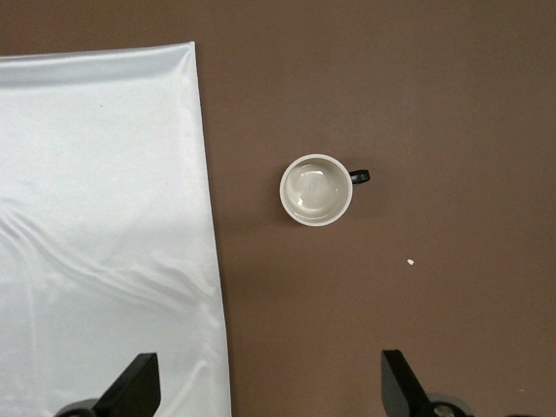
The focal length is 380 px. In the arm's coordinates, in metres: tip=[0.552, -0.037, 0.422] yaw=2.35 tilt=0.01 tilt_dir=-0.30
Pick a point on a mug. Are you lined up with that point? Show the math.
Mug: at (316, 183)
Where the gripper would land: (289, 224)
Gap right in the picture ≈ 0.041 m
Gap up in the picture ≈ 0.063 m
Picture right, in the arm's axes = (cos(yaw), sin(yaw)) = (cos(2.35), sin(2.35)) = (-0.703, 0.711)
Picture up, in the arm's axes = (-sin(yaw), cos(yaw)) = (-0.711, -0.703)
Move = gap right × picture right + gap up × picture up = 0.041 × (-0.703, 0.711) + 0.063 × (-0.711, -0.703) = (-0.074, -0.015) m
Goal = tip + move = (0.552, -0.037) + (-0.074, -0.015) = (0.478, -0.052) m
Distance to move = √((-0.074)² + (-0.015)²) = 0.076 m
Lined up (within 0.02 m)? 0.076 ≥ 0.02, so no
